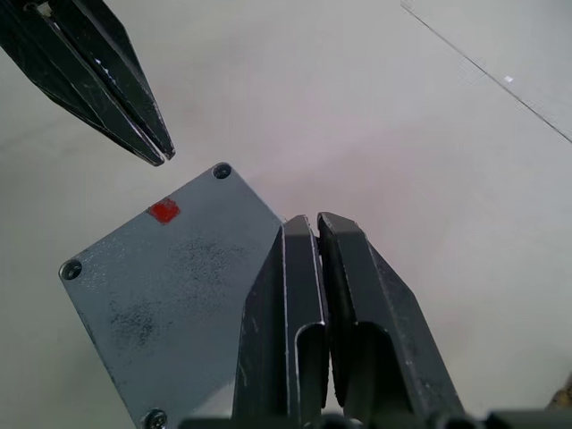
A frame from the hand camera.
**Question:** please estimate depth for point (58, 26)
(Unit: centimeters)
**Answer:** 10.7

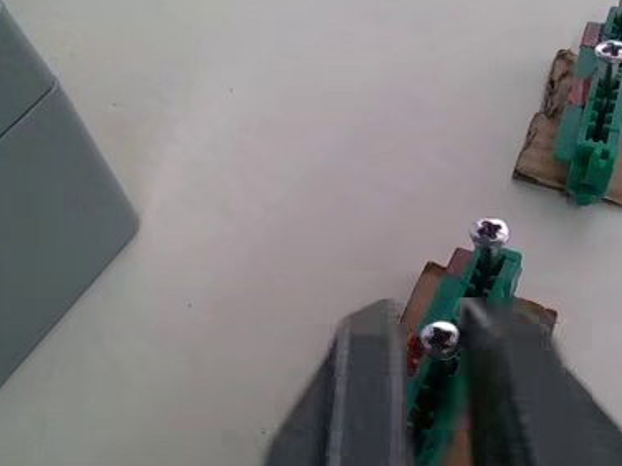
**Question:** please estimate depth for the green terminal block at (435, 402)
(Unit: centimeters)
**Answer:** 10.4

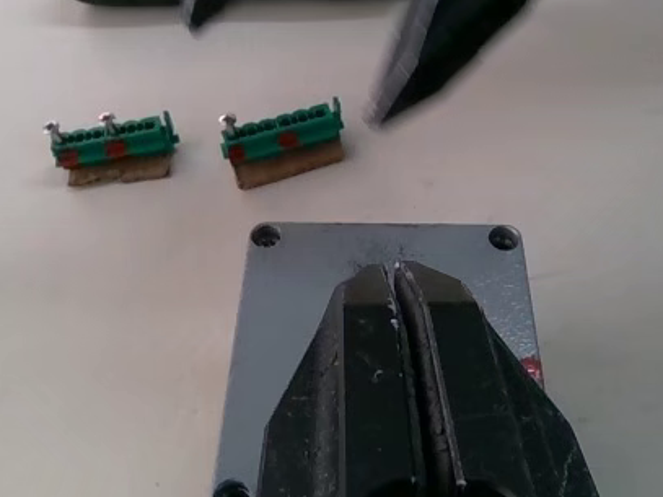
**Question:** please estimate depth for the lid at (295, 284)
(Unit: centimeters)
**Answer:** 15.4

